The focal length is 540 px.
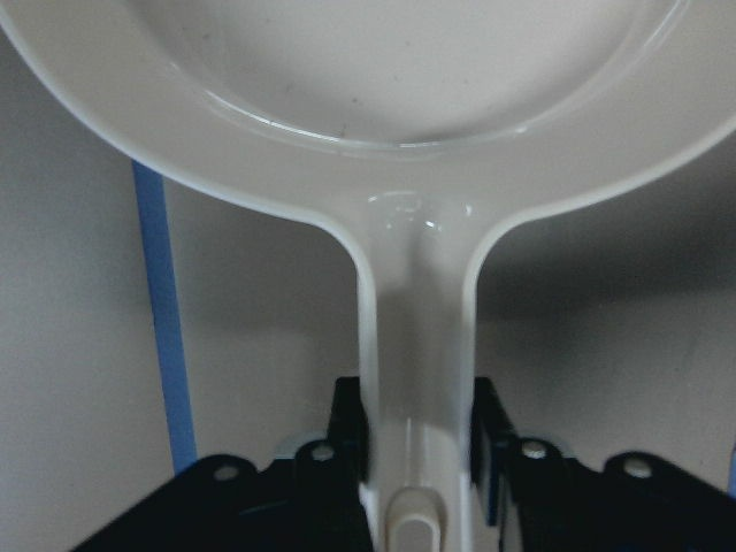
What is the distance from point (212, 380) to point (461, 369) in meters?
0.110

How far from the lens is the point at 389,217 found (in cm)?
15.8

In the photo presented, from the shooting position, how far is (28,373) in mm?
204

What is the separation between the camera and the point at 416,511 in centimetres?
14.4

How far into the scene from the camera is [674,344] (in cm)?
22.0

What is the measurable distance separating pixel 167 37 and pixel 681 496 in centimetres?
18.6

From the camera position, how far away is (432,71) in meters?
0.187

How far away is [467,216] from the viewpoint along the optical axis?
0.152m

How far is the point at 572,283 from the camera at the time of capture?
0.211 meters

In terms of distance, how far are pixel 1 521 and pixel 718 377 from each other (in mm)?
301

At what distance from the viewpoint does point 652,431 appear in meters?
0.229

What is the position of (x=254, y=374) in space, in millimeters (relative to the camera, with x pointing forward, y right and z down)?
(210, -48, 39)

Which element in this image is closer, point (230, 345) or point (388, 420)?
point (388, 420)

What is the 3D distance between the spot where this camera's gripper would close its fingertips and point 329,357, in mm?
60

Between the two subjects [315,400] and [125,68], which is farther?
[315,400]

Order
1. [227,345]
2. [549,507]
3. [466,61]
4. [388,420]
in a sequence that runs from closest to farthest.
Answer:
[549,507]
[388,420]
[466,61]
[227,345]

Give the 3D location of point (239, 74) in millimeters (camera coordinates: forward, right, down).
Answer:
(183, -47, -68)

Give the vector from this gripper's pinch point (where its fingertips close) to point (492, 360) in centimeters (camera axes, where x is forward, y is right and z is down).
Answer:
(5.7, 3.5, -0.4)

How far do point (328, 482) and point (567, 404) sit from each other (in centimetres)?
15.1

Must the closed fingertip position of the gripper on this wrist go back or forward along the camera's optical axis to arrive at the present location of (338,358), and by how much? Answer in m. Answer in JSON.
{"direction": "forward", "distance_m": 0.052}

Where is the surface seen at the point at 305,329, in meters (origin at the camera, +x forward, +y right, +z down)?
(0.207, -0.028, 0.021)

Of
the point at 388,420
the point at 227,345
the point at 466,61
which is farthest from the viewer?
the point at 227,345

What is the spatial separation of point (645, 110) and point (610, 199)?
0.150 feet

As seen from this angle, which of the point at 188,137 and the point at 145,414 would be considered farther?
the point at 145,414

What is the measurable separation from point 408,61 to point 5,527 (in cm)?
24.2

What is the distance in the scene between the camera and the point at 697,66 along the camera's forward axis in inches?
6.40

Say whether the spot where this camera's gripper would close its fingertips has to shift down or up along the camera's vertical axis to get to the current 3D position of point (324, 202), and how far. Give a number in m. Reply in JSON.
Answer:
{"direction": "up", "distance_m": 0.059}
